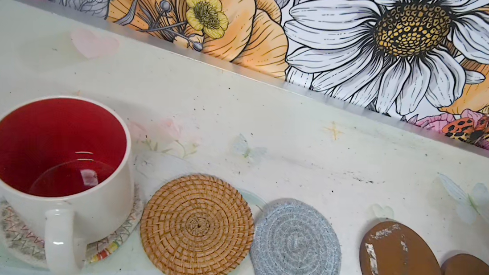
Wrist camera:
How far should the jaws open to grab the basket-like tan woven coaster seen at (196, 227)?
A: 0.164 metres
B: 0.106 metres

B

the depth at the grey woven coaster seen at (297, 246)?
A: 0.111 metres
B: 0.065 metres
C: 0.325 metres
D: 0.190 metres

C

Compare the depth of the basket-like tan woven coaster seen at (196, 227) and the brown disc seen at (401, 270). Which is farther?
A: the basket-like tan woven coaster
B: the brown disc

B

